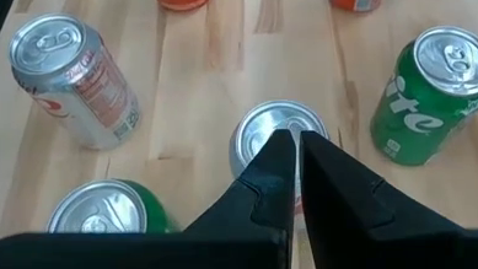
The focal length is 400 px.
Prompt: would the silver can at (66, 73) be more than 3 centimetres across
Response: yep

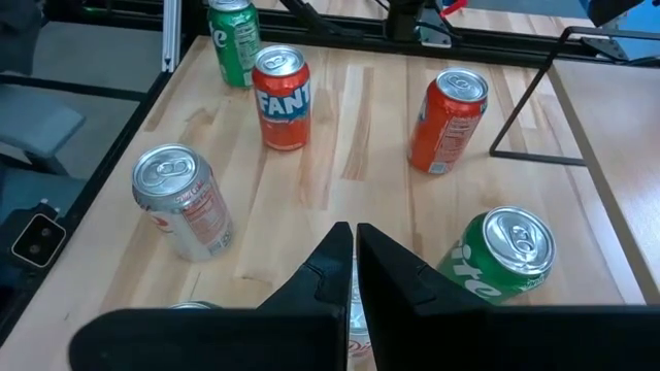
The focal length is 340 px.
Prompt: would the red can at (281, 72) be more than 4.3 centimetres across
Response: yep

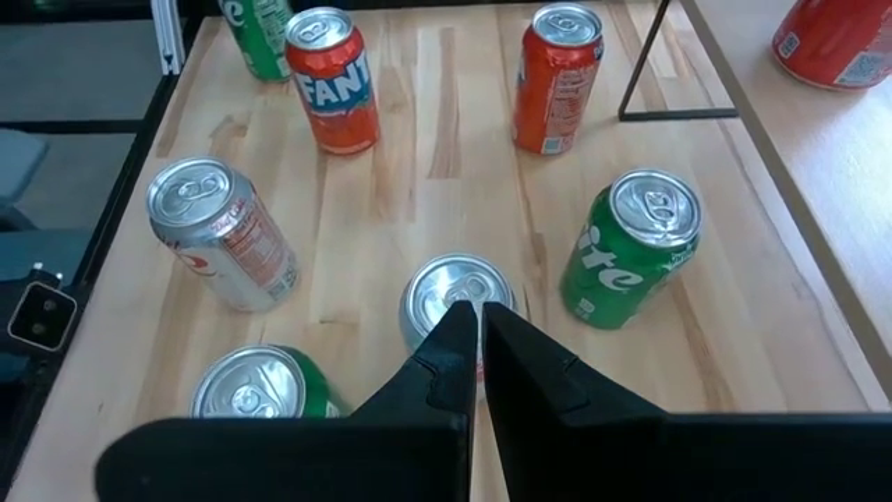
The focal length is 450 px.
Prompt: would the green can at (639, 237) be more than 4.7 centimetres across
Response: yep

